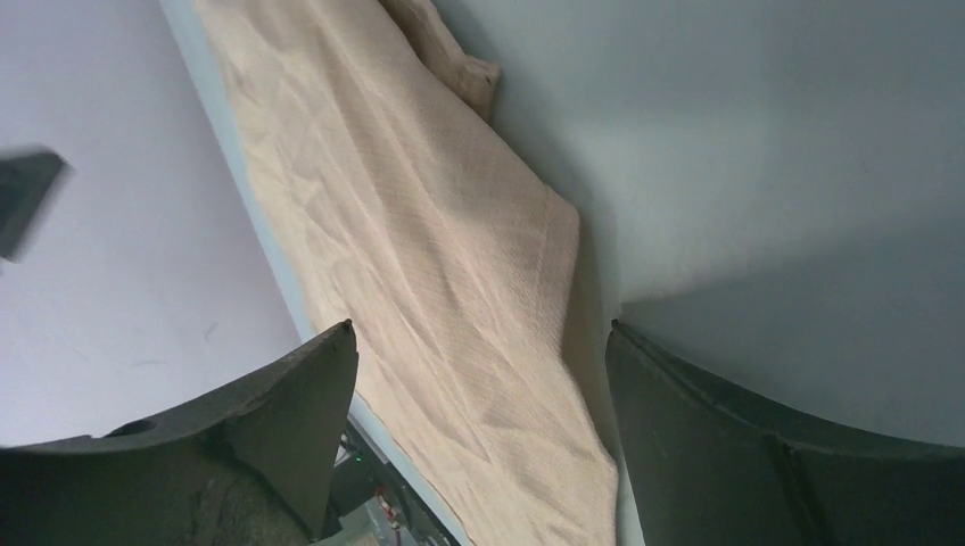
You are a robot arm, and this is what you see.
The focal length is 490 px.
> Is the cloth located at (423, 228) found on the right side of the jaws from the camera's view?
no
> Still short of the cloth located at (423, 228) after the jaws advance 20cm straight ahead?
no
